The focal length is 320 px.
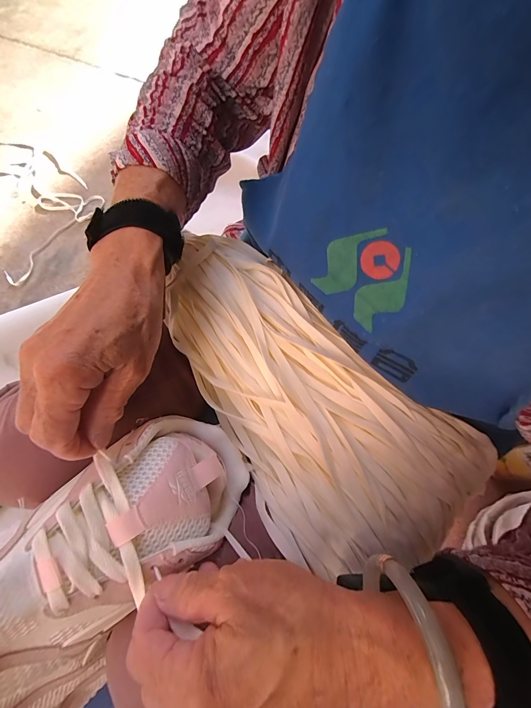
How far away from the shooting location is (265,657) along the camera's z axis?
0.14 meters

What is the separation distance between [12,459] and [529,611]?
307 millimetres

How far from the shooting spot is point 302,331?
274mm

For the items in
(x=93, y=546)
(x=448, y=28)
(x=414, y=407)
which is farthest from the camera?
(x=414, y=407)

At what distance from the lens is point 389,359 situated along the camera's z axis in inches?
9.65

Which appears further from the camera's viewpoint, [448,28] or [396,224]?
[396,224]

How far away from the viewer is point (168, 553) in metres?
0.20

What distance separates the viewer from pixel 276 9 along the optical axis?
18.0cm

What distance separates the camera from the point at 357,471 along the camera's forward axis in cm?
25.0

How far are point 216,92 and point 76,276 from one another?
696mm

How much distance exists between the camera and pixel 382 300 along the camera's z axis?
8.62 inches

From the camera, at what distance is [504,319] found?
0.18 meters

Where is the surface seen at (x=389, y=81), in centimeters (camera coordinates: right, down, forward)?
(6.2, -13.7, 15.2)

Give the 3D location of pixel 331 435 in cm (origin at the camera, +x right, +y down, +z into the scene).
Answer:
(5.0, 6.2, 25.2)

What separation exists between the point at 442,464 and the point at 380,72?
265 millimetres

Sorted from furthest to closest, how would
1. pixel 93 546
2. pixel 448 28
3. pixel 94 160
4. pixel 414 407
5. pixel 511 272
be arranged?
pixel 94 160 > pixel 414 407 > pixel 93 546 > pixel 511 272 > pixel 448 28

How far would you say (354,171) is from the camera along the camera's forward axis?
190 mm

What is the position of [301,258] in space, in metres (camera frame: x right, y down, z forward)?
(0.027, -0.074, 0.238)

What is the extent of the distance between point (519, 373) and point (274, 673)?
19.8 centimetres

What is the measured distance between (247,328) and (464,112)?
0.620 feet

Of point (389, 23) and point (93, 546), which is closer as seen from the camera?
point (389, 23)

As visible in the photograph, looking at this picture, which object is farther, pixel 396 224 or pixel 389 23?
pixel 396 224

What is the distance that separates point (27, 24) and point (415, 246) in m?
2.21
